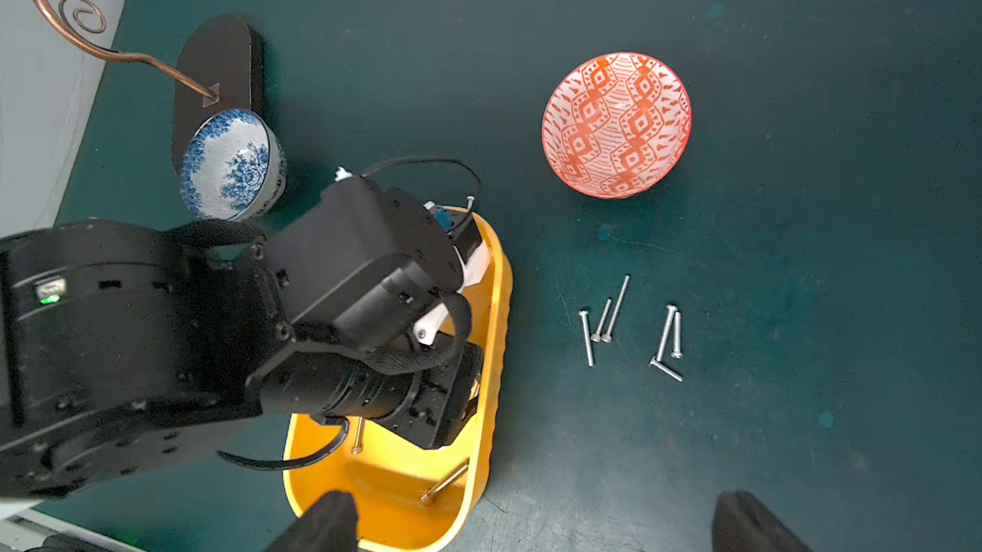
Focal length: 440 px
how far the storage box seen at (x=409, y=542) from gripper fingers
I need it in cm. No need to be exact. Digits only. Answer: 29
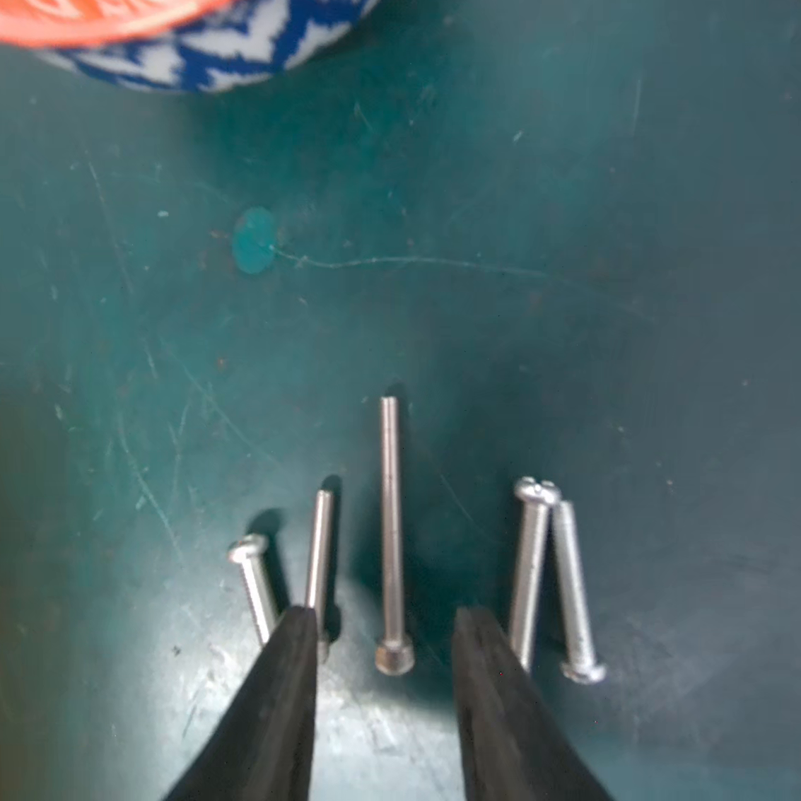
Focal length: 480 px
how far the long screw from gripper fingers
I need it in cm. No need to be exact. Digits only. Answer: 2
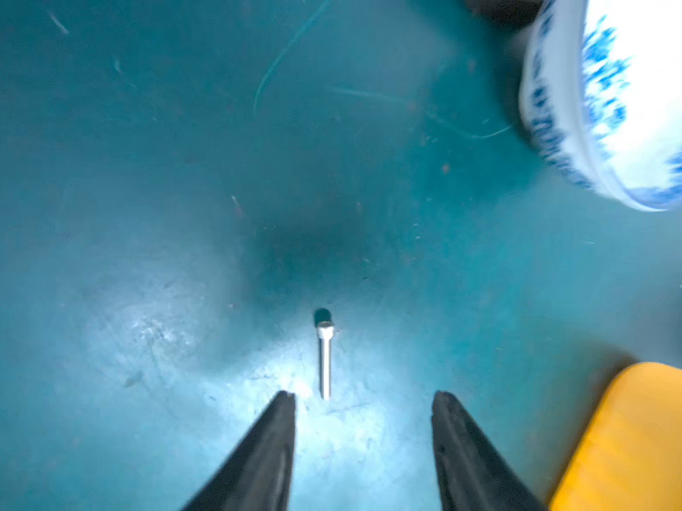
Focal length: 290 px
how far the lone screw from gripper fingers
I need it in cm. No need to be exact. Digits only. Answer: 4
